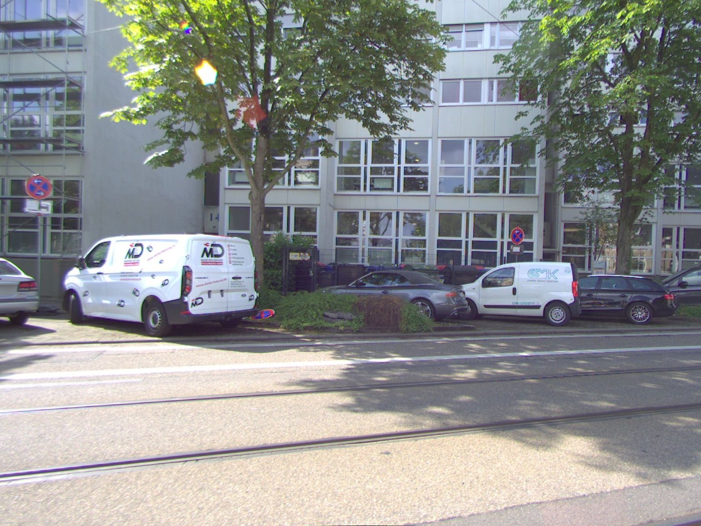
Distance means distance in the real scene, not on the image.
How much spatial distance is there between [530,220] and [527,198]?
108cm

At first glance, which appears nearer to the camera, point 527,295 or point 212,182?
point 527,295

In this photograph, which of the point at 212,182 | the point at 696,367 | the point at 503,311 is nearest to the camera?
the point at 696,367

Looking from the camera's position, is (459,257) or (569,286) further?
(459,257)

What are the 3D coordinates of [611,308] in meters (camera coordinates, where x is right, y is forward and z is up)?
(7.88, 12.63, -1.31)

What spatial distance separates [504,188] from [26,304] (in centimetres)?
1999

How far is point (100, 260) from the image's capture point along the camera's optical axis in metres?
9.38

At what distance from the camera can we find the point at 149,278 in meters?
8.35

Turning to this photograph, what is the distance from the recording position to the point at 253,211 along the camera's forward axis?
11722 millimetres

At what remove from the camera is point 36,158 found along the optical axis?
16772mm

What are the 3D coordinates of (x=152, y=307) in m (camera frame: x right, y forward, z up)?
(-3.75, 8.38, -0.81)

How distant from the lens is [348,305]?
33.9ft

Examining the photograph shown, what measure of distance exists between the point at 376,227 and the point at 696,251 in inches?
873

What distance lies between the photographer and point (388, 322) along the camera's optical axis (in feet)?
31.6

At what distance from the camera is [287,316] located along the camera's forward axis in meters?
9.75

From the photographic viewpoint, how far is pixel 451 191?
73.9 feet

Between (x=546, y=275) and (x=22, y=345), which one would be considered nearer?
(x=22, y=345)

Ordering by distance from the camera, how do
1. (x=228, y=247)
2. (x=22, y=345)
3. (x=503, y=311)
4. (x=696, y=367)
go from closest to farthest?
(x=696, y=367), (x=22, y=345), (x=228, y=247), (x=503, y=311)

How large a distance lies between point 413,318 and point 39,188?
1014 cm

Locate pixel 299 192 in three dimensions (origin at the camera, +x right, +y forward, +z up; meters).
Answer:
(-2.59, 22.17, 3.48)

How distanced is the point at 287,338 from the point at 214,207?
1726 centimetres

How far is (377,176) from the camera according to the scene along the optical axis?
2357 cm

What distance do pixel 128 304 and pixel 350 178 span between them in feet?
68.9
